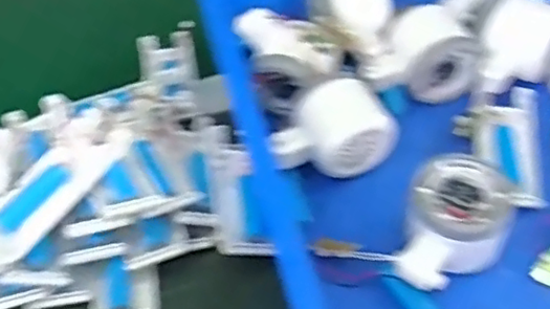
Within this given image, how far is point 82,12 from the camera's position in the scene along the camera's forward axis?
0.77 meters

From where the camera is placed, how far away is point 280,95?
0.49m

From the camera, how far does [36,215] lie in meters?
0.40

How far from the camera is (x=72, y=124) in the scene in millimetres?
422

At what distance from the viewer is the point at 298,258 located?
0.36 meters

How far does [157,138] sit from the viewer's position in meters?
0.46

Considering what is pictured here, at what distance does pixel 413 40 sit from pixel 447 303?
0.20m

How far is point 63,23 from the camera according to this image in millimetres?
764

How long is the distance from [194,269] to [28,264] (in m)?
0.10

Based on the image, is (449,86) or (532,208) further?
(449,86)

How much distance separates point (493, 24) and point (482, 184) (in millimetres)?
147

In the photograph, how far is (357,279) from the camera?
0.41m

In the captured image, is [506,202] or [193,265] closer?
[506,202]

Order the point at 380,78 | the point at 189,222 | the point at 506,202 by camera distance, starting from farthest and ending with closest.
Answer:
the point at 380,78
the point at 189,222
the point at 506,202

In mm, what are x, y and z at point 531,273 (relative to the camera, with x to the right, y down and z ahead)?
(159, 74, 410)

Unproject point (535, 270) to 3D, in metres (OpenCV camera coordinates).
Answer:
(0.162, 0.072, 0.409)

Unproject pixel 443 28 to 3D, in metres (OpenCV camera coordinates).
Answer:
(0.129, -0.096, 0.499)

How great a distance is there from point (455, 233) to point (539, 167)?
113mm

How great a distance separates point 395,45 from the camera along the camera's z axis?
1.634ft

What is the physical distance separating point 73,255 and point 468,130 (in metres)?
0.28

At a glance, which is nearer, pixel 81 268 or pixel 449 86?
pixel 81 268

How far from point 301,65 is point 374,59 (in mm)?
67

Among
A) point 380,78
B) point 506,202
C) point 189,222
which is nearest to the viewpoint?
point 506,202
